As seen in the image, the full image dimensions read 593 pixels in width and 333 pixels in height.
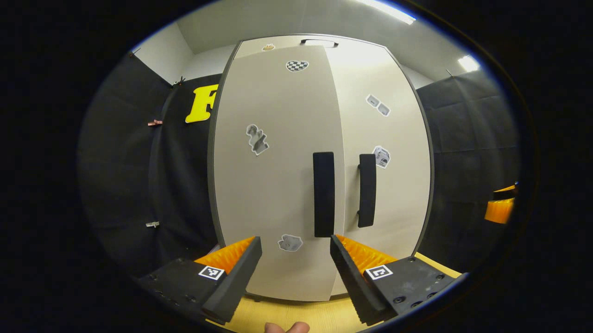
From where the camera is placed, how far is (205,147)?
2.510 feet

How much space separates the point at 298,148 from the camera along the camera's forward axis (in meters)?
0.252

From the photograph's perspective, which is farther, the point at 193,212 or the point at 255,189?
the point at 193,212

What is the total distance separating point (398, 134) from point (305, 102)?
0.204 m

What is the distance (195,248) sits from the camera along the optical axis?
0.693m

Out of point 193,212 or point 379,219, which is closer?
point 379,219

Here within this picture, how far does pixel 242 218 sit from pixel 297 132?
212 millimetres

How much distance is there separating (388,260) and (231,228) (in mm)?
287

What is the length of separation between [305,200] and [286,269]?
0.183 meters

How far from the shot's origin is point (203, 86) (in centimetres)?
77.5

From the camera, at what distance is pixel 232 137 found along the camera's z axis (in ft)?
0.890

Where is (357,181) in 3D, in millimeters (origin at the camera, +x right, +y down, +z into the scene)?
(113, 26, 251)

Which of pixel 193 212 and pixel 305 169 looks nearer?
pixel 305 169

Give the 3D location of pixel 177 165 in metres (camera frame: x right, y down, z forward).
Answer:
(-0.741, -0.028, 0.717)

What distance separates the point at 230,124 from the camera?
0.896 feet

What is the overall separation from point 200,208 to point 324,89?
3.009 feet

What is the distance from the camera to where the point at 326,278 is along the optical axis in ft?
0.760

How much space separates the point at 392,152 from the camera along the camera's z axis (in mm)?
247

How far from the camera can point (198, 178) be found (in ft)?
2.457

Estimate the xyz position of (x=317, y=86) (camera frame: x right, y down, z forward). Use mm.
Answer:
(44, -189, 254)

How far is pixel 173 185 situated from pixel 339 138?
975 millimetres
